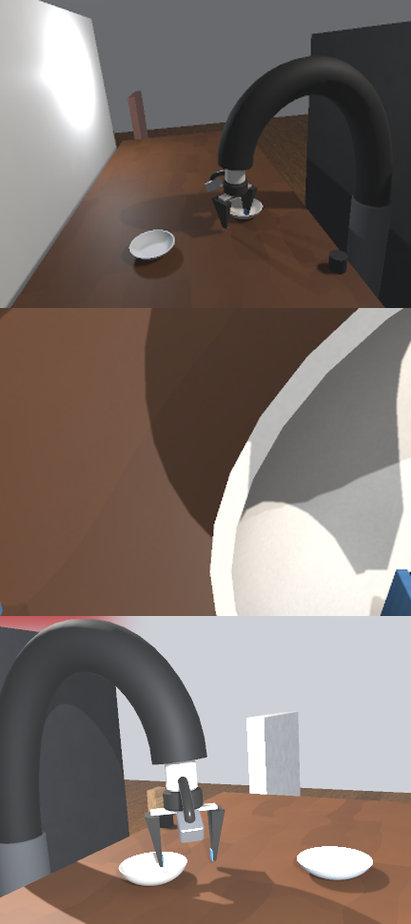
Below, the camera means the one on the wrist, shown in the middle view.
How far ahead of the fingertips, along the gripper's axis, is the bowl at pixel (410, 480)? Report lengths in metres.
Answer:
That'd be 0.008 metres.
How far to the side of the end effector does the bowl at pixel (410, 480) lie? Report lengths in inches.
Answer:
About 1.5 inches right, I think.
